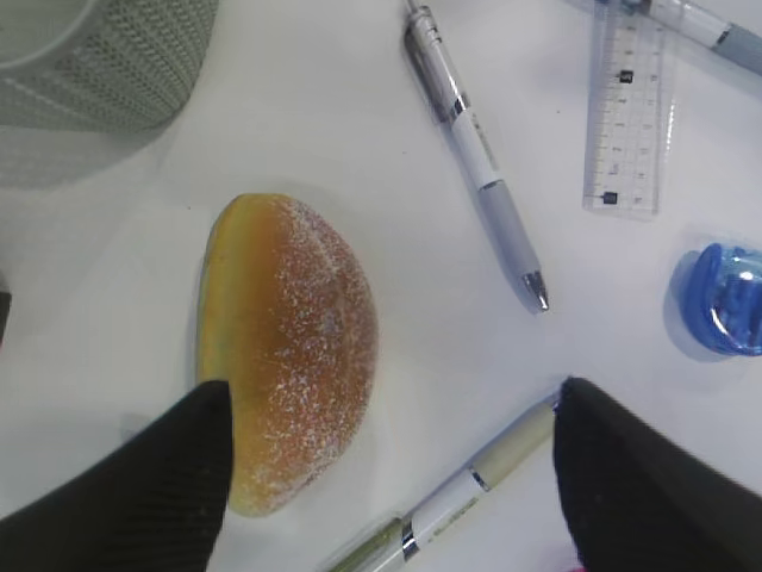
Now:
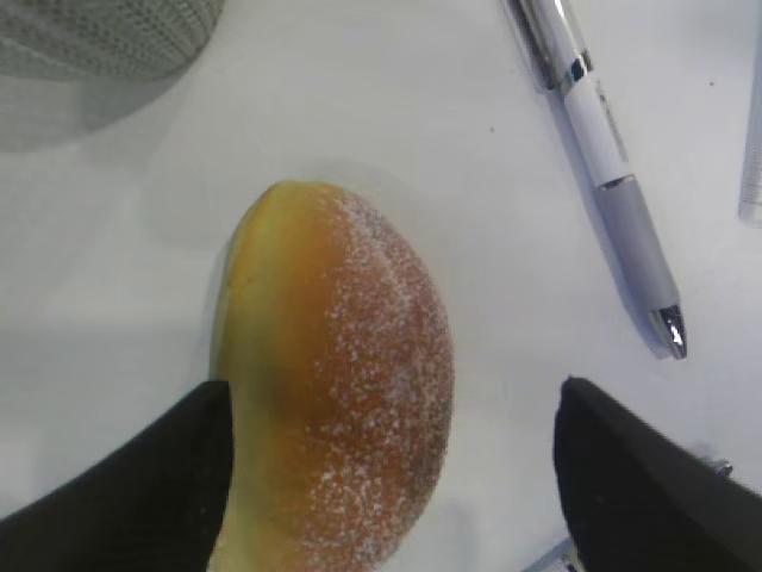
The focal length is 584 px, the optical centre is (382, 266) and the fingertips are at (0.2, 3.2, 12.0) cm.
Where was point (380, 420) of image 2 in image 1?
[314, 344]
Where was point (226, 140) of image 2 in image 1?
[205, 170]
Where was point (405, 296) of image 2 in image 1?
[334, 266]
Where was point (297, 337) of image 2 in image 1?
[255, 293]
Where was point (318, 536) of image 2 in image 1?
[276, 430]
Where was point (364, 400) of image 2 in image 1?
[303, 332]
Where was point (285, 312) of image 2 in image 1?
[246, 277]
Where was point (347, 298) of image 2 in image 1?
[289, 265]
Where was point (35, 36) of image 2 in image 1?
[68, 97]
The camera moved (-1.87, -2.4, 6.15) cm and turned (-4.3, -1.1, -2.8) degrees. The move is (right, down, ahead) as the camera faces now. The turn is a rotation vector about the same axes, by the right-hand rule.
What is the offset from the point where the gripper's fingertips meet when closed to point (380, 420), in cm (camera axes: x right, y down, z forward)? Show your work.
Same point in image 1: (314, 344)
Lens distortion: small
Without the rotation = (314, 344) rotated by (4.3, 1.1, 2.8) degrees = (323, 297)
Disparity in y = 297 - 420 = -123 px
Pixels from centre = 297 - 266 = 31 px
Depth = (focal length · move down - pixels from centre · move ahead) / disparity = (584 · (-2.4) - 31 · 6.15) / (-123) = (-1401.6 - 190.65) / (-123) = -1592.25 / (-123) = 12.9 cm
Right of the camera = (x - centre x) · depth / focal length = (380 - 382) · 12.9 / 584 = 0.0 cm
Down from the camera = (y - centre y) · depth / focal length = (420 - 266) · 12.9 / 584 = 3.4 cm
From the fingertips = (right, down, depth) - fingertips = (0.0, 3.4, 12.9) - (0.2, 3.2, 12.0) = (-0.2, 0.2, 0.9) cm
Between the fingers? maybe
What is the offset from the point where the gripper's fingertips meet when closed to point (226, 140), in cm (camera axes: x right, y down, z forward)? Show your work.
Same point in image 1: (205, 170)
Lens distortion: small
Without the rotation = (205, 170) rotated by (4.3, 1.1, 2.8) degrees = (220, 117)
Disparity in y = 117 - 140 = -23 px
Pixels from centre = 117 - 266 = -149 px
Depth = (focal length · move down - pixels from centre · move ahead) / disparity = (584 · (-2.4) - (-149) · 6.15) / (-23) = (-1401.6 - (-916.35)) / (-23) = -485.25 / (-23) = 21.1 cm
Right of the camera = (x - centre x) · depth / focal length = (226 - 382) · 21.1 / 584 = -5.6 cm
Down from the camera = (y - centre y) · depth / focal length = (140 - 266) · 21.1 / 584 = -4.6 cm
From the fingertips = (right, down, depth) - fingertips = (-5.6, -4.6, 21.1) - (0.2, 3.2, 12.0) = (-5.8, -7.8, 9.1) cm
Between the fingers? no
